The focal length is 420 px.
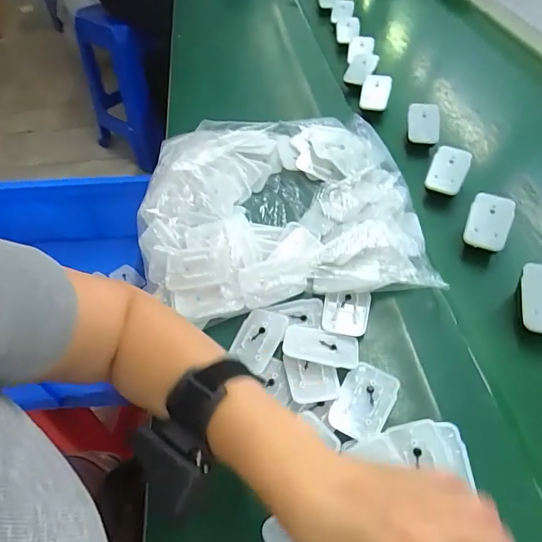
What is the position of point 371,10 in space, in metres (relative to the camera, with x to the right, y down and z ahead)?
(0.296, -0.769, 1.251)

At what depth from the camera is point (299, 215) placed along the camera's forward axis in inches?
20.45

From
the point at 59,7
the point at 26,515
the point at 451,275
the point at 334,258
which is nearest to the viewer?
the point at 26,515

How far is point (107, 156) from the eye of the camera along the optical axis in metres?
1.709

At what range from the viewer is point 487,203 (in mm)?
461

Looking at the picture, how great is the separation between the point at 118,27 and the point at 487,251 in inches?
50.99

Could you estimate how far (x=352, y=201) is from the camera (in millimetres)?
457

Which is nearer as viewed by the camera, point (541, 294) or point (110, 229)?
point (541, 294)

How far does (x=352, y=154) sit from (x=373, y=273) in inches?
7.05

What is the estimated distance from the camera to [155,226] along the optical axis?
1.573 ft

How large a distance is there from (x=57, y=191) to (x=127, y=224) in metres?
0.141

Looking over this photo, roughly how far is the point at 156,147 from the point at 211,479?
1327 mm

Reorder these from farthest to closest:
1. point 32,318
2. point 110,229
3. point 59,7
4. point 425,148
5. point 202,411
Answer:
point 59,7, point 110,229, point 425,148, point 202,411, point 32,318

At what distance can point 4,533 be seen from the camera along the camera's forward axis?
0.175 meters

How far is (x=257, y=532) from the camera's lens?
38.3 centimetres

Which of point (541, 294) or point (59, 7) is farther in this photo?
point (59, 7)

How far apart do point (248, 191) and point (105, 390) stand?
36.2 cm

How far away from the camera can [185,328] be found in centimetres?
32.9

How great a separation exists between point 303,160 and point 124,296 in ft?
1.068

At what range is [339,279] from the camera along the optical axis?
42.5 cm

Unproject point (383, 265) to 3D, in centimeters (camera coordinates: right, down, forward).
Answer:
(11.6, -0.6, 43.8)

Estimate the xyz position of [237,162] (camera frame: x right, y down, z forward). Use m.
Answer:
(-0.044, -0.145, 0.566)

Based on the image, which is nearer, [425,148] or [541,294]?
[541,294]
